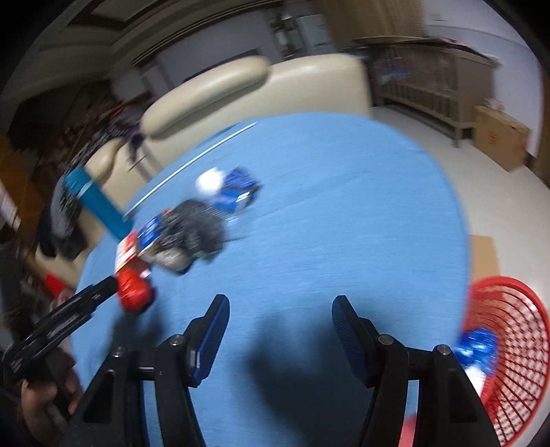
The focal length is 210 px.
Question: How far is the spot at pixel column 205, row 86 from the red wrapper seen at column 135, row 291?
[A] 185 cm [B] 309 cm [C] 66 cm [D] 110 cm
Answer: [C] 66 cm

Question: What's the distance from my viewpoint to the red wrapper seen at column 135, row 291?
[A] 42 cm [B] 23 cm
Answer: [B] 23 cm

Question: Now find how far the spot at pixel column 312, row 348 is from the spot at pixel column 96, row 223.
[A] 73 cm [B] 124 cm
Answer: [B] 124 cm

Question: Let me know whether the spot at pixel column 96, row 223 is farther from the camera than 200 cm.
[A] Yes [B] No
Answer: [B] No

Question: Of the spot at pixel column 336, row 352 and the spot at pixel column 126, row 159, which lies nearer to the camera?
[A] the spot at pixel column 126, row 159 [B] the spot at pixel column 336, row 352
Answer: [B] the spot at pixel column 336, row 352

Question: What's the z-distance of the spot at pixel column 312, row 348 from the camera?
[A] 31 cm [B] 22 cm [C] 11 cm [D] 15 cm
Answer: [D] 15 cm

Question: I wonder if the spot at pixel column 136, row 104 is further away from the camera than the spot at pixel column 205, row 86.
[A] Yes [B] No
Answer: [A] Yes

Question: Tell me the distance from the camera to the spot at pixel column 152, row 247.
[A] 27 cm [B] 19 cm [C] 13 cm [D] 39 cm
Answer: [A] 27 cm

